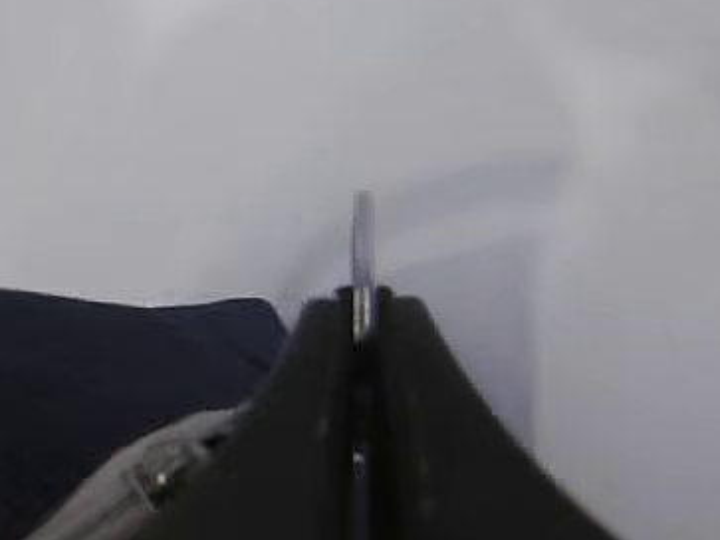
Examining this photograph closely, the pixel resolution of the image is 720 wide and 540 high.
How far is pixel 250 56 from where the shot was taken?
380 mm

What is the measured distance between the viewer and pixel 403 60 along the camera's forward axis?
36.5 cm

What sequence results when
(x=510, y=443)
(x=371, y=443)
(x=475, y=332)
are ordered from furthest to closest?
(x=475, y=332) → (x=371, y=443) → (x=510, y=443)

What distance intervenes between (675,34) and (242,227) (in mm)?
172

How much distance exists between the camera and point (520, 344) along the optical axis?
1.077 feet

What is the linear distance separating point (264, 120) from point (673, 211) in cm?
15.3

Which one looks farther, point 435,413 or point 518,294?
point 518,294

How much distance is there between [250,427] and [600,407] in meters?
0.245

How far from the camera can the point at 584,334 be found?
325mm

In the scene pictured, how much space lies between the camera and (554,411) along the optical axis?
0.320 meters

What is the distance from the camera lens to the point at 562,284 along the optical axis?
1.084ft

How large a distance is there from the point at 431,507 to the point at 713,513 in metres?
0.251

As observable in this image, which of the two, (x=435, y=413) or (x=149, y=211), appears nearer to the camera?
(x=435, y=413)

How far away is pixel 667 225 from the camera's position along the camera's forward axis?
0.327m

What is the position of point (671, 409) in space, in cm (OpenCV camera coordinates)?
(9.7, 4.3, 31.2)

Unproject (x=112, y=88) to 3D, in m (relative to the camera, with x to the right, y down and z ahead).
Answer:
(-0.100, -0.073, 0.389)

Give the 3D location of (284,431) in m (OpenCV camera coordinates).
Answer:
(-0.007, 0.014, 0.088)

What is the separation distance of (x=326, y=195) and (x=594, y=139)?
0.098 meters

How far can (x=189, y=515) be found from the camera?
0.251 feet

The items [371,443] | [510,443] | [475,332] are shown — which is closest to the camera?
[510,443]

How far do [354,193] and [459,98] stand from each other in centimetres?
5.3

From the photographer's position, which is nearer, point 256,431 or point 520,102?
point 256,431

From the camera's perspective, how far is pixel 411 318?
0.110 meters
